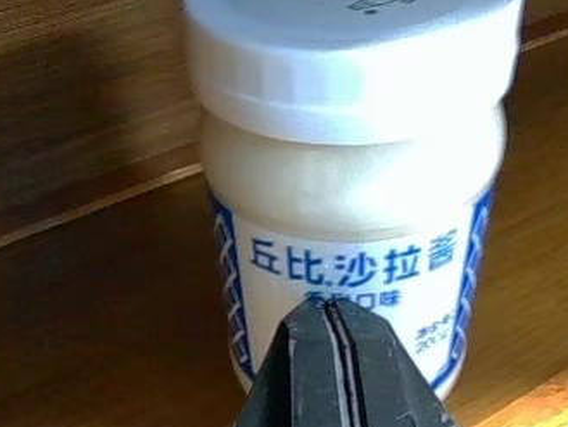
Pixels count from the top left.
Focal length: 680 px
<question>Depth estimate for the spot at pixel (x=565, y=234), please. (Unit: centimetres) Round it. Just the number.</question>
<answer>21</answer>
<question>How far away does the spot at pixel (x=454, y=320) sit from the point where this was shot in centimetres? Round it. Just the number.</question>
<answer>14</answer>
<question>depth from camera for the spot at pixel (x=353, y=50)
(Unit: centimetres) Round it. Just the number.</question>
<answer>10</answer>
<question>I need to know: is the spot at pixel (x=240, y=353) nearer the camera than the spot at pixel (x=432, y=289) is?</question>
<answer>No.</answer>
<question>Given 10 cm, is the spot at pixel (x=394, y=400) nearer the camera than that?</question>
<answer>Yes.</answer>
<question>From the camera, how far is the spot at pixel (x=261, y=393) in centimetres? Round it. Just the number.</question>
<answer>9</answer>
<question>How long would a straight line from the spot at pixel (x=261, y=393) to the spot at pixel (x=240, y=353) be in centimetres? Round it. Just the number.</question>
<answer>6</answer>
